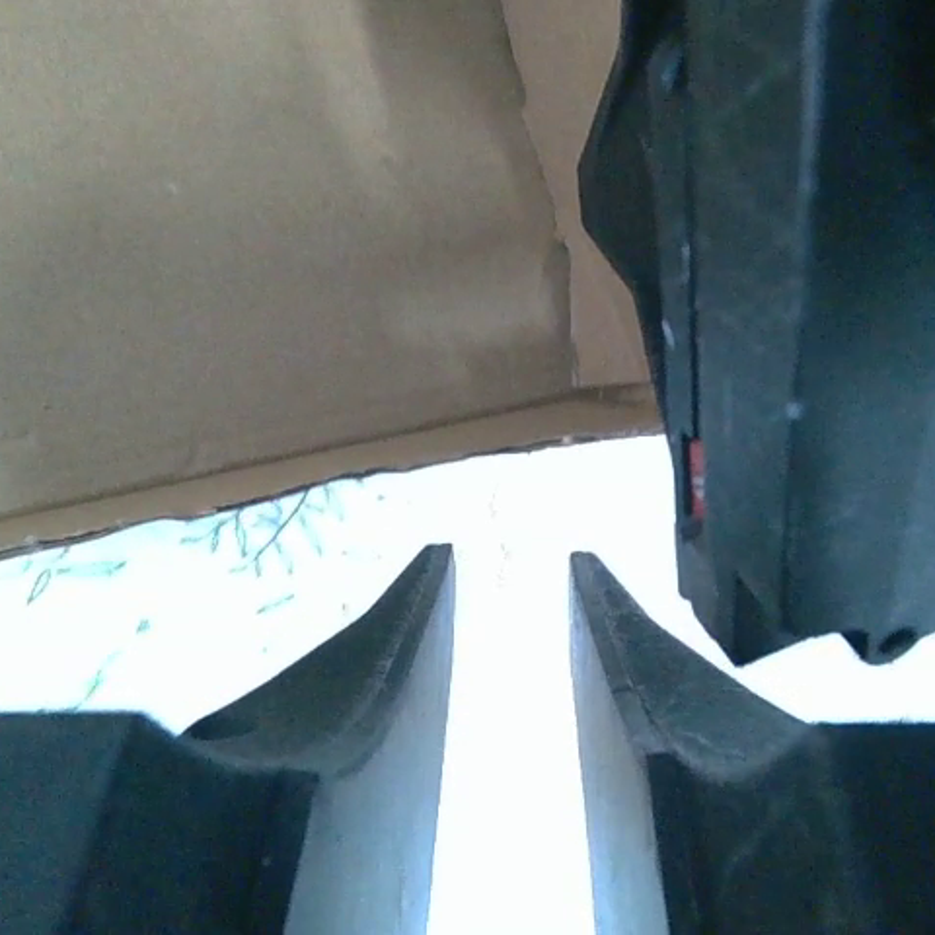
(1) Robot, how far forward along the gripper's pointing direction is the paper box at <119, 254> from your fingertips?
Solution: Around 1.9 inches
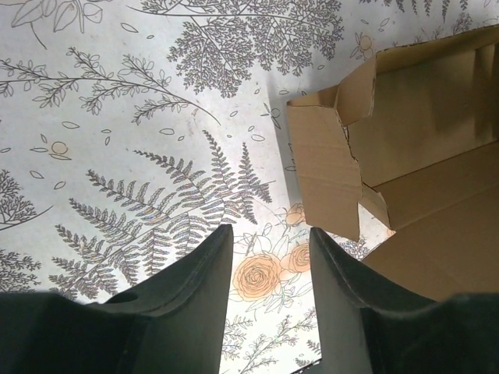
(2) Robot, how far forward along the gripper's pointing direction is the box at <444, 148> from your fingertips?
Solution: Around 5.6 inches
